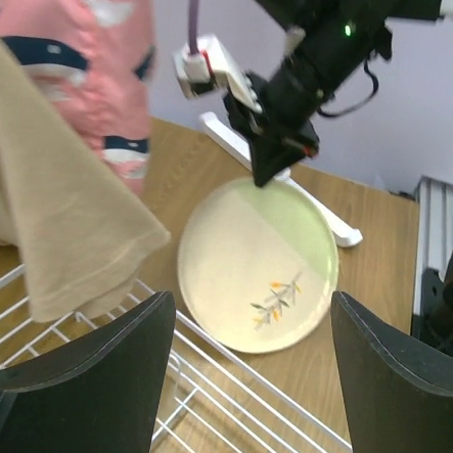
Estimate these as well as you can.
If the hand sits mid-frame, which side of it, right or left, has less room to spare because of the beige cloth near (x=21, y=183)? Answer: left
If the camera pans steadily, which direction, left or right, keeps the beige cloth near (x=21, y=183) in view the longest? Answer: left
